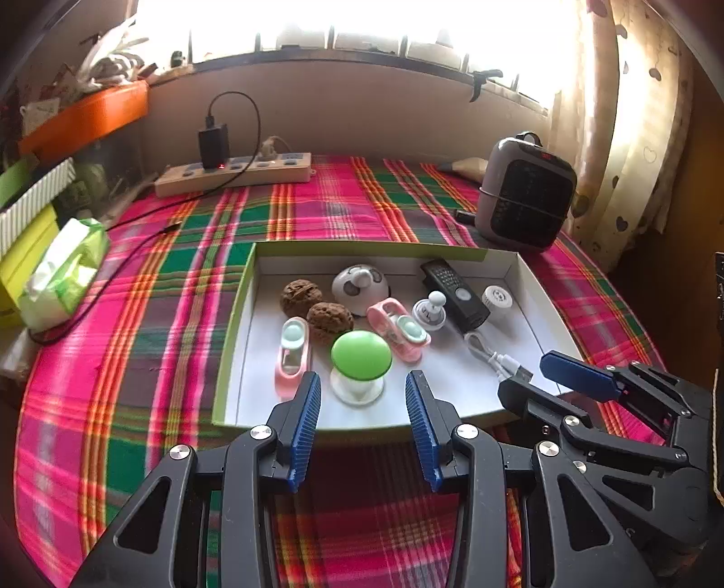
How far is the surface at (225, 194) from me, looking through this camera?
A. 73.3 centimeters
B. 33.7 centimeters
B
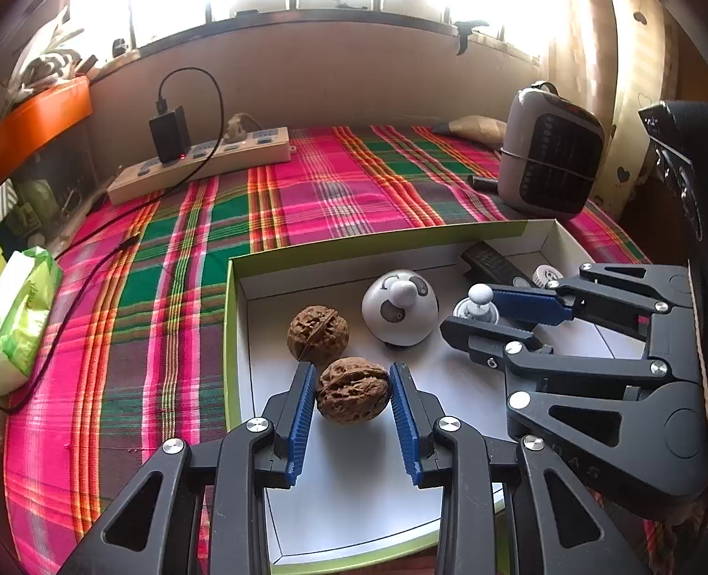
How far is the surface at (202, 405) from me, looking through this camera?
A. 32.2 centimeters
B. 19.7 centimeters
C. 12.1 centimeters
C
